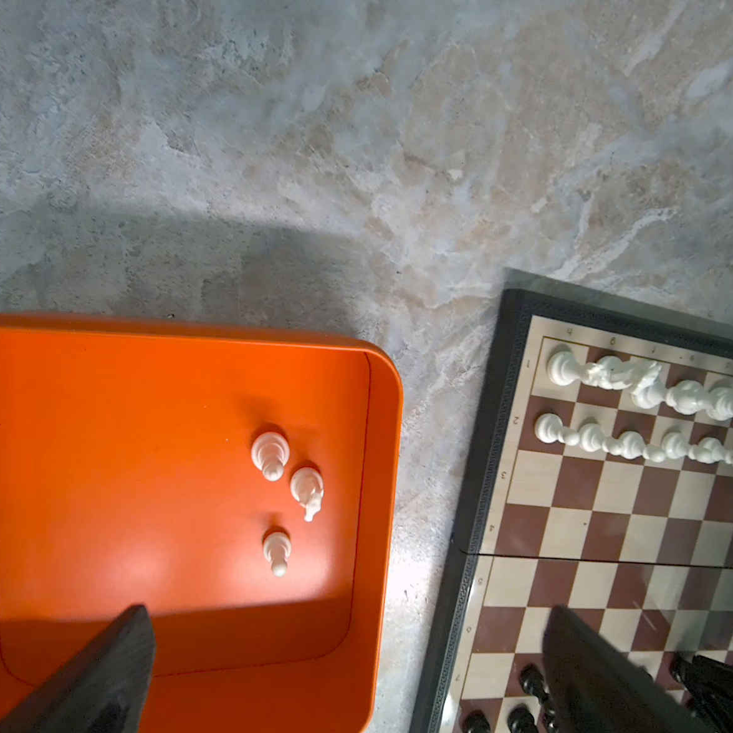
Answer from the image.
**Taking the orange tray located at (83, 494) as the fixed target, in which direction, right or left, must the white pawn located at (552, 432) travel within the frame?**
left

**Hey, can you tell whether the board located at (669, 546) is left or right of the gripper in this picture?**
right

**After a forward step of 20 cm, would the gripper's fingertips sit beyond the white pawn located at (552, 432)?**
yep

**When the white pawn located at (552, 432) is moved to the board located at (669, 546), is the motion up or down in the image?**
down

